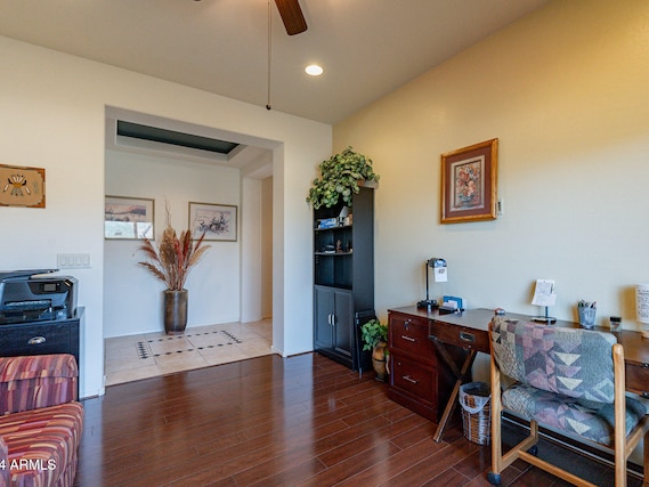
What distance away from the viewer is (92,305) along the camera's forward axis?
9.40 feet

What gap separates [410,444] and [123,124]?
463 centimetres

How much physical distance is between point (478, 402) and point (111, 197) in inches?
200

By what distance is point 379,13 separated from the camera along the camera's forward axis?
88.1 inches

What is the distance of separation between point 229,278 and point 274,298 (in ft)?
5.95

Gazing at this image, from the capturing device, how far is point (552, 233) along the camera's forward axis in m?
2.11

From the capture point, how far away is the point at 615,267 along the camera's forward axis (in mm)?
1828

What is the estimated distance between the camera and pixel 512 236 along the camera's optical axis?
2330 millimetres

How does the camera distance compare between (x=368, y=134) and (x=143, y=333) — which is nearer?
(x=368, y=134)

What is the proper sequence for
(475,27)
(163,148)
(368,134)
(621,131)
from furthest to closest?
(163,148) → (368,134) → (475,27) → (621,131)

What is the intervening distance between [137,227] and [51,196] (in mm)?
2223

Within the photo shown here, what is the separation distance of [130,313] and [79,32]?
3624mm

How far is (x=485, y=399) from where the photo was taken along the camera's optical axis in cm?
204

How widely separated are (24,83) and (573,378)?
13.5 feet

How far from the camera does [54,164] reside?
9.02 ft

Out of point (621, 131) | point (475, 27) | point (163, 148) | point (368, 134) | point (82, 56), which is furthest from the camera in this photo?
point (163, 148)

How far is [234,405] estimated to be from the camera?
2.65 metres

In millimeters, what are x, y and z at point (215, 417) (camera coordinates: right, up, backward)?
(-810, -1298, -2461)

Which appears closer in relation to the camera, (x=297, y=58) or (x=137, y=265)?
(x=297, y=58)

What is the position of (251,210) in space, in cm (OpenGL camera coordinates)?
(-125, 57, -569)

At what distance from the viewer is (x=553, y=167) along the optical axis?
6.90 ft

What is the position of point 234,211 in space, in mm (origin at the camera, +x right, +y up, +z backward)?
(-1533, 548, -5650)
